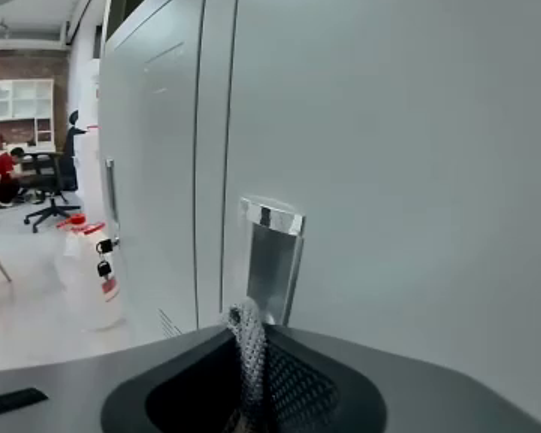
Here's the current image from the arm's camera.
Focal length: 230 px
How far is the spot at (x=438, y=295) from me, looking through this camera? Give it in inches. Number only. 2.9
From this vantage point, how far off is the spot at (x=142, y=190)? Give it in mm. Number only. 210
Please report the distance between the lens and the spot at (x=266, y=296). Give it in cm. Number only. 12.8
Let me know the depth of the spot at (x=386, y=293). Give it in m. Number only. 0.085
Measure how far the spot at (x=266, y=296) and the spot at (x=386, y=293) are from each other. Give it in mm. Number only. 67
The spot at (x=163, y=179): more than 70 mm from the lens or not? Yes.
